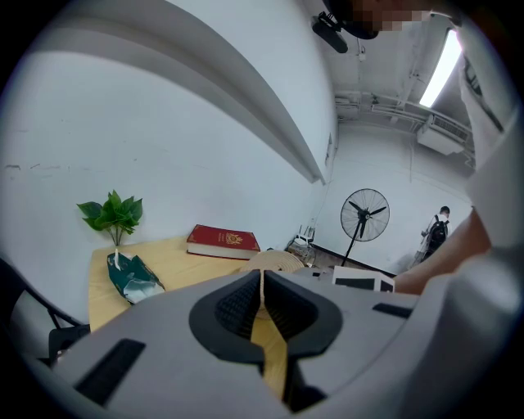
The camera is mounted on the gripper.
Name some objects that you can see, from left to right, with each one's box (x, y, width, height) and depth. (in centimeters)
- red book: [187, 225, 73, 35]; 43.3 cm
- black standing fan: [341, 189, 49, 77]; 153.9 cm

